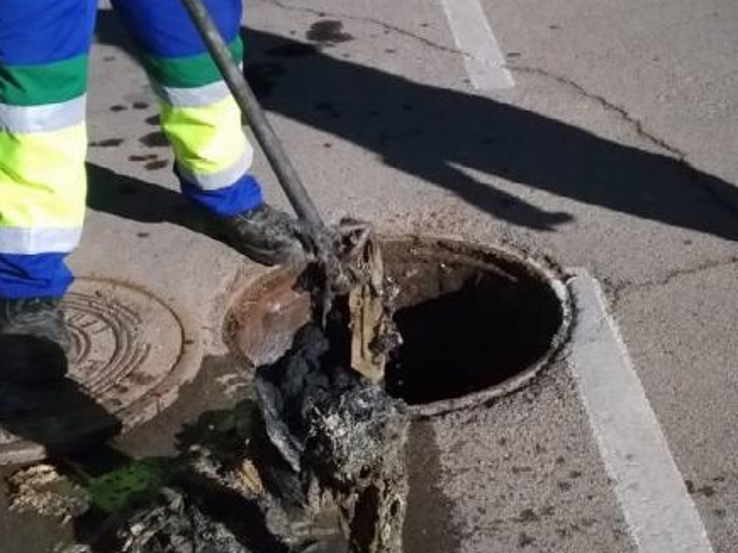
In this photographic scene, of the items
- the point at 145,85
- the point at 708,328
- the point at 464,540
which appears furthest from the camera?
the point at 145,85

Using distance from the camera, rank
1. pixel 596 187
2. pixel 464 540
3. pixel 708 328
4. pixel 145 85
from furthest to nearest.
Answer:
pixel 145 85, pixel 596 187, pixel 708 328, pixel 464 540

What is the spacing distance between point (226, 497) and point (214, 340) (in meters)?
0.68

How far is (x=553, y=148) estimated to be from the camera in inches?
187

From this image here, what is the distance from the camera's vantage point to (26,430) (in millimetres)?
3348

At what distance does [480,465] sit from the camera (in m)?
3.26

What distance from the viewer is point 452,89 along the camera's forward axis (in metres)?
5.24

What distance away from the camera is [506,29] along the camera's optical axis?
5833 millimetres

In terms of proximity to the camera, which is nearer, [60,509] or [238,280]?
[60,509]

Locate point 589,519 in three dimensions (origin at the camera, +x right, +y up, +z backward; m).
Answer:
(0.48, -0.53, -3.10)

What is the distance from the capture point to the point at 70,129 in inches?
138

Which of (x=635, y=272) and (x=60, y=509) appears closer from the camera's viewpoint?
(x=60, y=509)

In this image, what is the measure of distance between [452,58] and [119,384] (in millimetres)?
2497

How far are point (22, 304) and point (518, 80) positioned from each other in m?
2.40

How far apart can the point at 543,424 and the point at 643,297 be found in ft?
2.24

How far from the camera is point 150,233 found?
14.0 ft

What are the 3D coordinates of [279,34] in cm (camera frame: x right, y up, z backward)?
(-37, 101, -585)

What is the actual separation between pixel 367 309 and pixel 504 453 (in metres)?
0.77

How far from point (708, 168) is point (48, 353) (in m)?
2.26

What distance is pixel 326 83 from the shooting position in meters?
5.32

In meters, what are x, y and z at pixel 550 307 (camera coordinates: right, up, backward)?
(0.50, -0.09, -3.88)

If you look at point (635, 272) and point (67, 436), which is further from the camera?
point (635, 272)

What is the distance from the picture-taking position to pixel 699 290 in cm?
393
